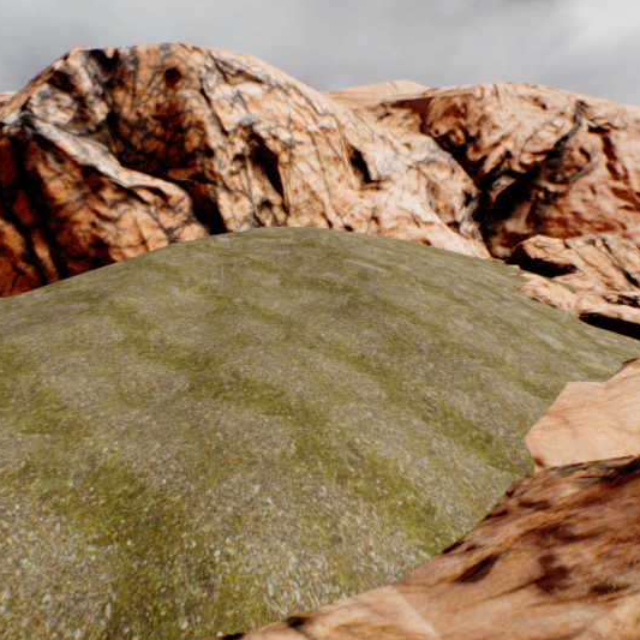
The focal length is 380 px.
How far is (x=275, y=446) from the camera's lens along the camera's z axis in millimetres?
6105

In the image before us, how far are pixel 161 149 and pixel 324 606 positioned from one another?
23269 millimetres

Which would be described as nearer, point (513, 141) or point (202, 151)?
point (202, 151)

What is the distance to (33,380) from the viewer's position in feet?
26.2

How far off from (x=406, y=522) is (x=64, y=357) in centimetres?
841

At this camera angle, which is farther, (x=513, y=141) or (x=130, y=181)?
(x=513, y=141)

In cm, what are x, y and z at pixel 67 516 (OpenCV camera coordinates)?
(-343, 268, 488)

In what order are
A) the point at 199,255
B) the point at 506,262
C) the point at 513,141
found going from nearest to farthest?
the point at 199,255
the point at 506,262
the point at 513,141

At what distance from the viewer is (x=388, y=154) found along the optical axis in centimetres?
3189

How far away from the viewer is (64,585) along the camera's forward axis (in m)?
4.07

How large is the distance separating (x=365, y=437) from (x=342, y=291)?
7.49 metres

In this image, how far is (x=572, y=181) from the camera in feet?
116

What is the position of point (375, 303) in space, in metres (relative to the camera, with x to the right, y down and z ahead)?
(1.74, -0.50, 12.52)

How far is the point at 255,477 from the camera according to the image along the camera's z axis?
5340 millimetres

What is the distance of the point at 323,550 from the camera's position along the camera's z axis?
4.51 metres

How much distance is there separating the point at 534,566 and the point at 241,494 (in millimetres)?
3415

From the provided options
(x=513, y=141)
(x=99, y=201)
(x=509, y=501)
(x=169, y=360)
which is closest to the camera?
(x=509, y=501)

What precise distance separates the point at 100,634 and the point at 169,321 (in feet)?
27.8

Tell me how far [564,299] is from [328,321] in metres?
12.1

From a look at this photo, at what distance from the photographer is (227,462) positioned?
18.4 ft

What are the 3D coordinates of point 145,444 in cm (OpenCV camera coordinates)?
(-295, 212, 621)

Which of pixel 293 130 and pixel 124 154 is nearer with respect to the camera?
pixel 124 154

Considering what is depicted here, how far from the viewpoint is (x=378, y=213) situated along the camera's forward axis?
1126 inches
